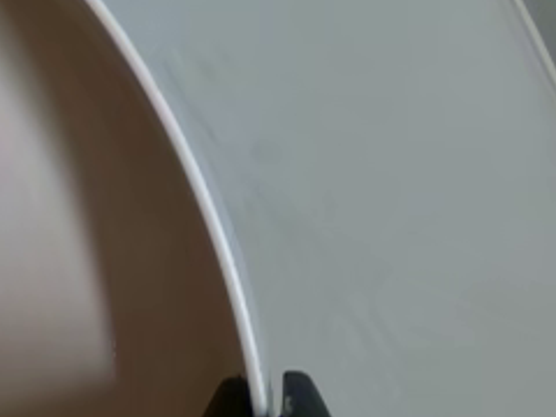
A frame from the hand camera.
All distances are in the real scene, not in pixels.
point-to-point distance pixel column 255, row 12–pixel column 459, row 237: 0.23 meters
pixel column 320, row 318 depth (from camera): 0.62 meters
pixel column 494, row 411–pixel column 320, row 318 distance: 0.19 meters
